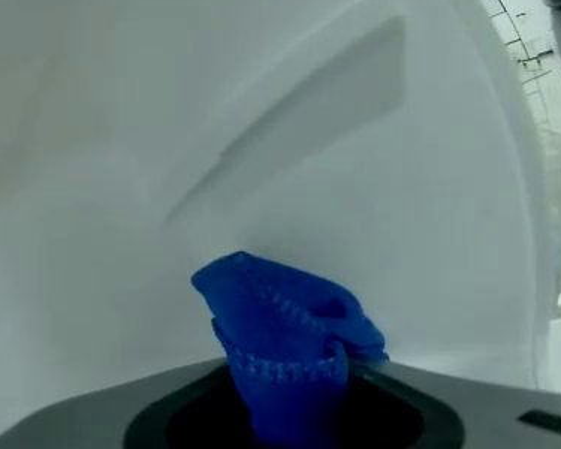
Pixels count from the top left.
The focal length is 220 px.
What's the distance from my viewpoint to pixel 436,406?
1.6 in from the camera.
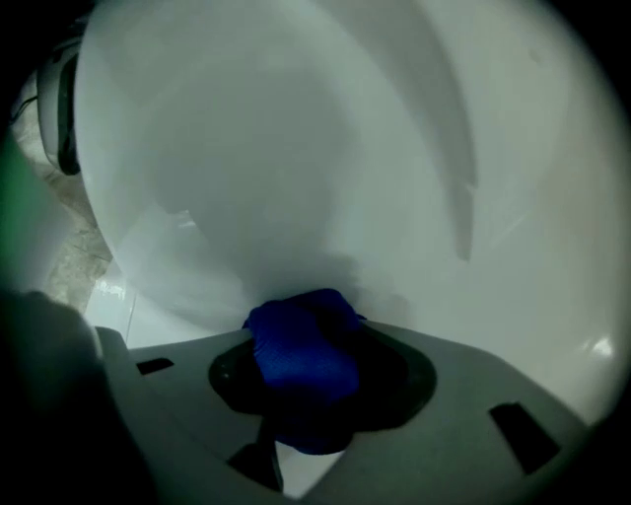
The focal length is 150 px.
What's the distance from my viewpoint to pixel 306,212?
3.1 in from the camera.
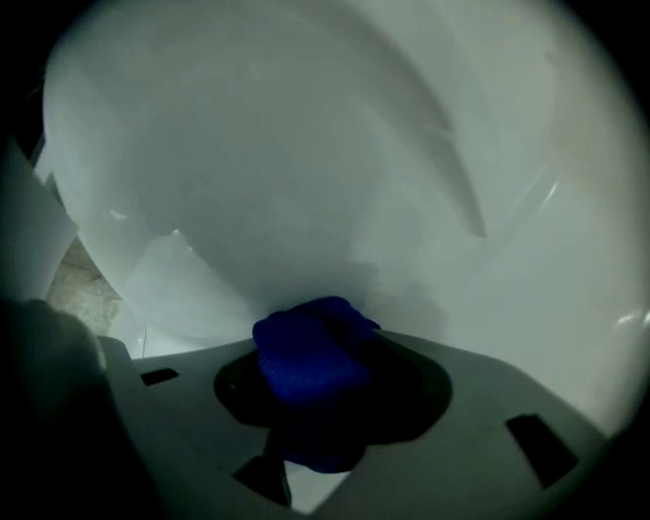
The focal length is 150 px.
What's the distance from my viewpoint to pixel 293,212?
3.0 in from the camera.
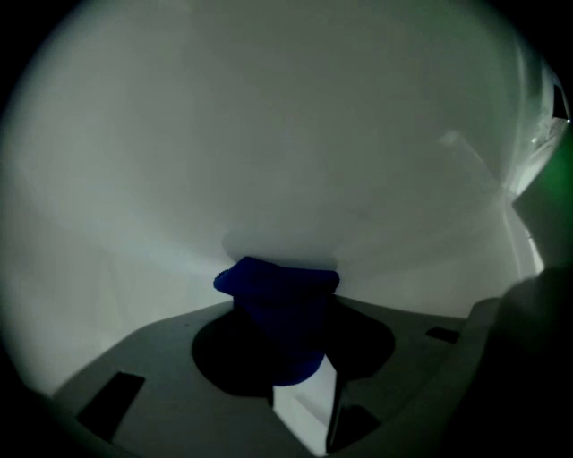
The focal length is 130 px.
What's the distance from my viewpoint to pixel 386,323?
2.0 in from the camera.
